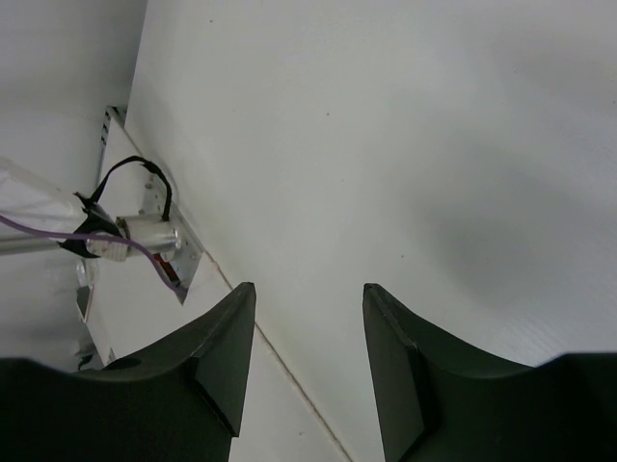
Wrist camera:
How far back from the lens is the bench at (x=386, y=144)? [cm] 34.7 centimeters.
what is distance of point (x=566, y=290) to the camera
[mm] 262 millimeters.
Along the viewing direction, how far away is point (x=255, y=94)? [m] 0.461 meters.
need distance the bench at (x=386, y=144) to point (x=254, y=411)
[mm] 409 millimeters.
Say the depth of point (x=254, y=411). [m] 0.533 meters.
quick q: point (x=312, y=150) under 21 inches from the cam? Yes.
